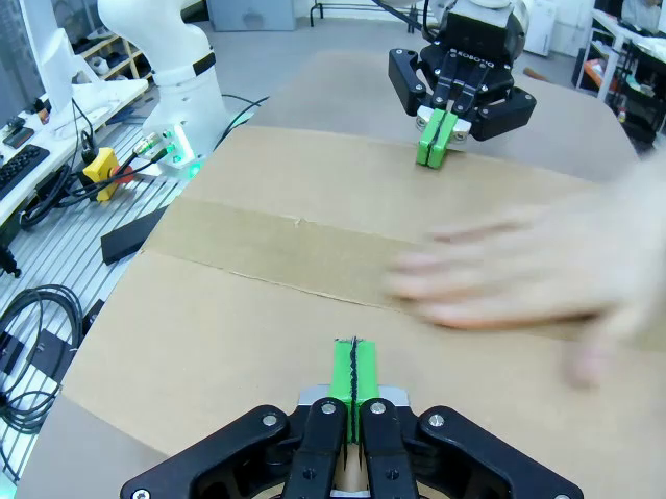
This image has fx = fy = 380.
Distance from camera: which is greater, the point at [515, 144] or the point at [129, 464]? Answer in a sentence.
The point at [515, 144] is more distant.

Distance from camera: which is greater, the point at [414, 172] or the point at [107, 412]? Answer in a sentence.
The point at [414, 172] is more distant.

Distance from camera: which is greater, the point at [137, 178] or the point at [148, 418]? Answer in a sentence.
The point at [137, 178] is more distant.

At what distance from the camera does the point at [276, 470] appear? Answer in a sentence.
The camera is 3.6 inches from the point at [276, 470].

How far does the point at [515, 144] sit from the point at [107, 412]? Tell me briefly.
Around 20.0 inches.

